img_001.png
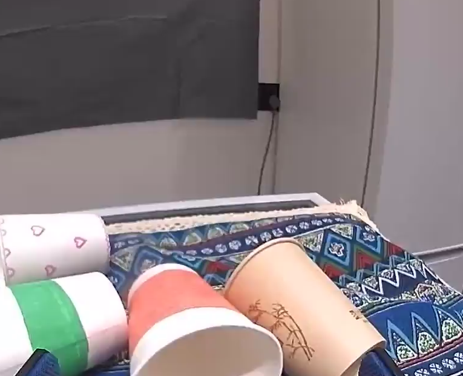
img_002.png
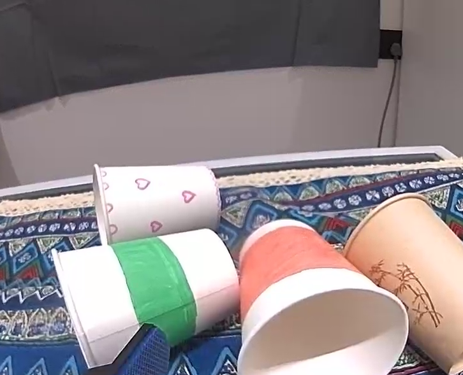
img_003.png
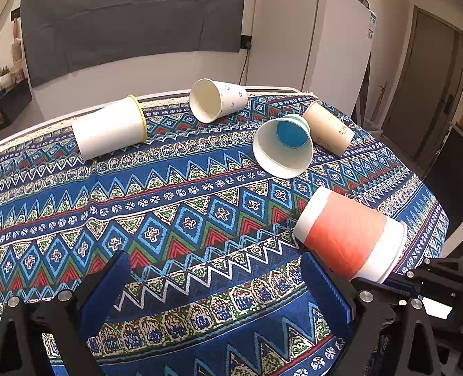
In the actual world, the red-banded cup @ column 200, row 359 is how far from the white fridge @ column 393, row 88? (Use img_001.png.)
about 66.4 centimetres
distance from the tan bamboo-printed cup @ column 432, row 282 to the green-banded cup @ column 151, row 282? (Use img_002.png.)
about 13.4 centimetres
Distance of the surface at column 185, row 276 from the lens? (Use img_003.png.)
about 15.7 centimetres
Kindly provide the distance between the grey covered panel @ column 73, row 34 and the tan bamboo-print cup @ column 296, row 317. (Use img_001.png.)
about 97.3 centimetres
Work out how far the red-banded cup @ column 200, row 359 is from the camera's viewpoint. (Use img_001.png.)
about 17.7 centimetres
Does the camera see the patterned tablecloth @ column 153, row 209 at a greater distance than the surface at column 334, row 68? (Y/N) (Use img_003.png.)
N
